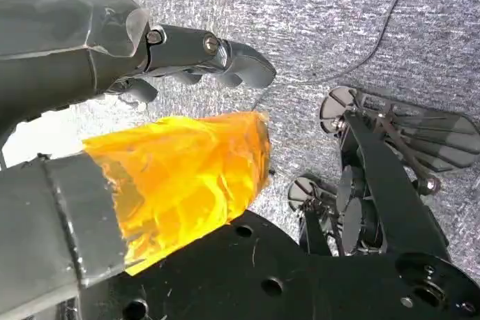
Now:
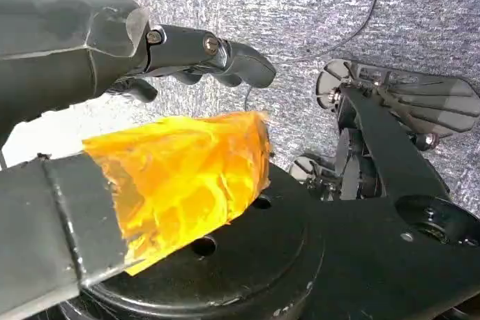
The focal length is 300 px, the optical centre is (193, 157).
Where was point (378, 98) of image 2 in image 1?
[381, 130]
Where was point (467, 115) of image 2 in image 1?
[468, 152]
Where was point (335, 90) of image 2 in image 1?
[339, 118]
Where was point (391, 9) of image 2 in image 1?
[398, 42]
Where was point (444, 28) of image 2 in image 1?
[450, 66]
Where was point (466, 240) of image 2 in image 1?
[463, 304]
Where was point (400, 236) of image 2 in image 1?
[400, 301]
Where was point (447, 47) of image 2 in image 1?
[451, 84]
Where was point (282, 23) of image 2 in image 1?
[289, 45]
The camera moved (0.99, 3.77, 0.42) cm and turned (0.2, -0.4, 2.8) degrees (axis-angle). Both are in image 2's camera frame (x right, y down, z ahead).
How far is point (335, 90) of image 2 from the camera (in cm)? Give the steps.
Match in image 1: (339, 118)
Lens distortion: small
Corrected for the turn = (339, 118) rotated by (-0.2, 0.4, -2.8) degrees = (339, 112)
Disparity in y = 112 - 90 = 22 px
Pixels from centre = 112 - 157 = -45 px
Depth = (focal length * move down - pixels from centre * move ahead) / disparity = (300 * 3.77 - (-45) * 0.42) / 22 = (1131 - (-18.9)) / 22 = 1149.9 / 22 = 52.3 cm
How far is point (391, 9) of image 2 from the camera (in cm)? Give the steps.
Match in image 1: (398, 42)
Lens distortion: small
Corrected for the turn = (398, 42) rotated by (-0.2, 0.4, -2.8) degrees = (395, 33)
Disparity in y = 33 - 9 = 24 px
Pixels from centre = 33 - 157 = -124 px
Depth = (focal length * move down - pixels from centre * move ahead) / disparity = (300 * 3.77 - (-124) * 0.42) / 24 = (1131 - (-52.08)) / 24 = 1183.08 / 24 = 49.3 cm
